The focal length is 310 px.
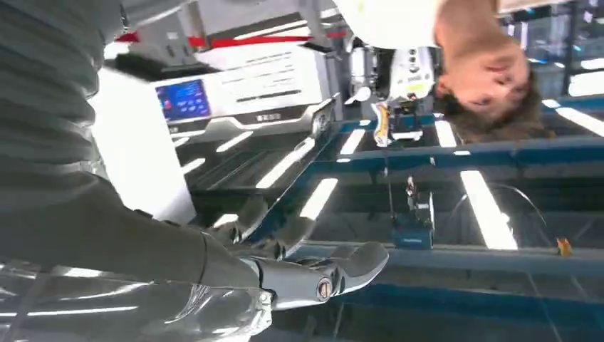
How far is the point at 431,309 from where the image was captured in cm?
212.3

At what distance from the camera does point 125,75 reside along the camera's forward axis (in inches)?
46.85

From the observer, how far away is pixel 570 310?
1.784 metres

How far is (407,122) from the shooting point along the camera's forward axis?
79.76 inches

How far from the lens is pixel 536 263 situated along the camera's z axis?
6.904 feet

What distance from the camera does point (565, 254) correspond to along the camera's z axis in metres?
2.047

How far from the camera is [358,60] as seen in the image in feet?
6.054

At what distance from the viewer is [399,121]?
6.668 feet

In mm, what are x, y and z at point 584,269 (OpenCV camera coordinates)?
(1849, 633, 2005)

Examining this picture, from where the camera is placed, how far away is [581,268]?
2.010 metres

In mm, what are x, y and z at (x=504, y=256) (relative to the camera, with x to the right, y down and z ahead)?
(1428, 591, 2160)

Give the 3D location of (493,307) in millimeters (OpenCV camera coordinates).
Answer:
(1215, 856, 1946)
